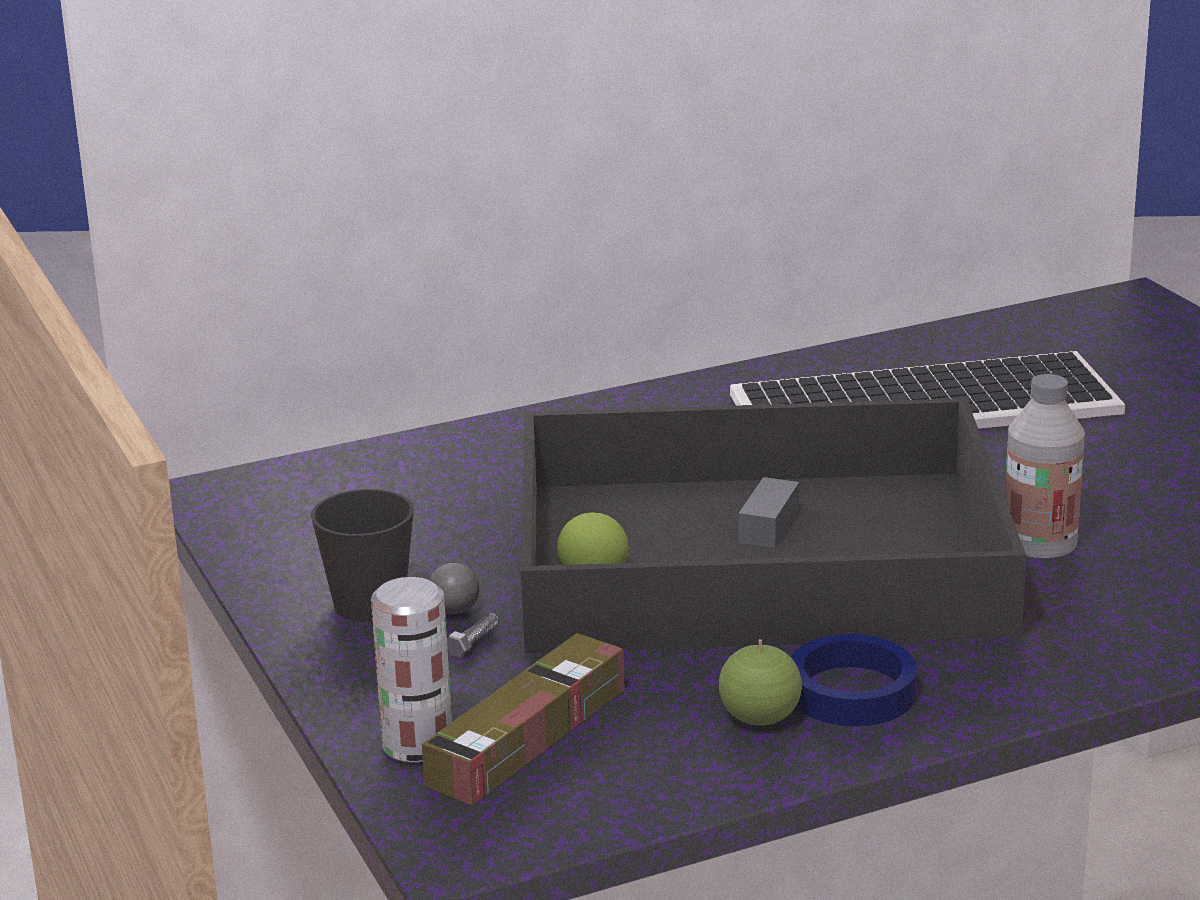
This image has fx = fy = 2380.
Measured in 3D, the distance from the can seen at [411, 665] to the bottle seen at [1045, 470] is 2 ft.
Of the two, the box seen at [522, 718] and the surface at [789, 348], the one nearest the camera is the box seen at [522, 718].
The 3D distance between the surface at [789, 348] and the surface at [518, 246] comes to 1 ft.
